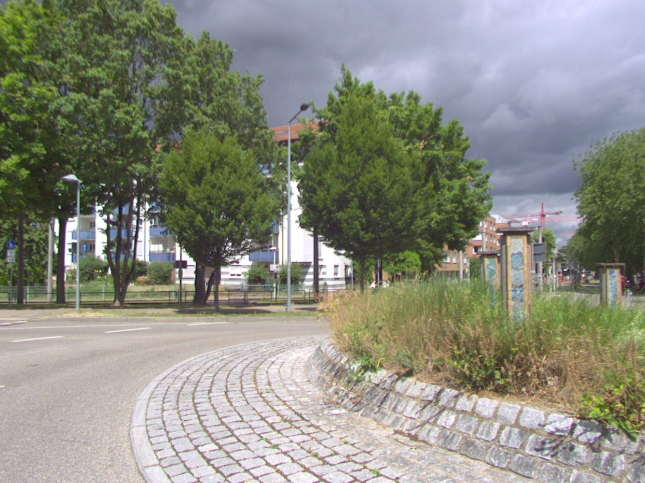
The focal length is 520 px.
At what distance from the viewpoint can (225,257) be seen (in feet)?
64.7

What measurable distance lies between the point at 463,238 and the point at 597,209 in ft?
157

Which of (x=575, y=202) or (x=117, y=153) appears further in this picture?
(x=575, y=202)

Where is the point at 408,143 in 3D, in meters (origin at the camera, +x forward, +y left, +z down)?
(29.53, -4.70, -5.31)

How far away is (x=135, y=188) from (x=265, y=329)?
1239cm

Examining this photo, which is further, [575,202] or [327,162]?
[575,202]

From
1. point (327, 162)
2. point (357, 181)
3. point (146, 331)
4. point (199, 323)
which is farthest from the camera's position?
point (327, 162)

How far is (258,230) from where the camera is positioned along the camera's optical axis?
62.9 feet

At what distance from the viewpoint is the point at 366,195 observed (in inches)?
811

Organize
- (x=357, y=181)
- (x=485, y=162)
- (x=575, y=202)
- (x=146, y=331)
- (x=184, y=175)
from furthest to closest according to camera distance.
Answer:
(x=575, y=202), (x=485, y=162), (x=357, y=181), (x=184, y=175), (x=146, y=331)

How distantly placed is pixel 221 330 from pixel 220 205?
4936 millimetres

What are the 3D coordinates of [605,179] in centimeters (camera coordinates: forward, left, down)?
(7084, -3627, -774)

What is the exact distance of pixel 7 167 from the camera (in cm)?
1905

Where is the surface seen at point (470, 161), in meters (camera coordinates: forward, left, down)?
(33.73, -9.24, -4.86)

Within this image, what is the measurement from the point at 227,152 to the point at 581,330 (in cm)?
1647

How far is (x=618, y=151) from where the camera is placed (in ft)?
220

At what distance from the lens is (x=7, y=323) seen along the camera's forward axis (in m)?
17.0

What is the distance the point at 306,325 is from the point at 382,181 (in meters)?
6.16

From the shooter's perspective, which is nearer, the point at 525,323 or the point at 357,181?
the point at 525,323

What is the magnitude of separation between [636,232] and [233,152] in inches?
2334

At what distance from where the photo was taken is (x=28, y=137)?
79.0ft

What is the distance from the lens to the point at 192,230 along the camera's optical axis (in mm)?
18384

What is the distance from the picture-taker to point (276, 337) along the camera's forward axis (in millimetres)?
12947
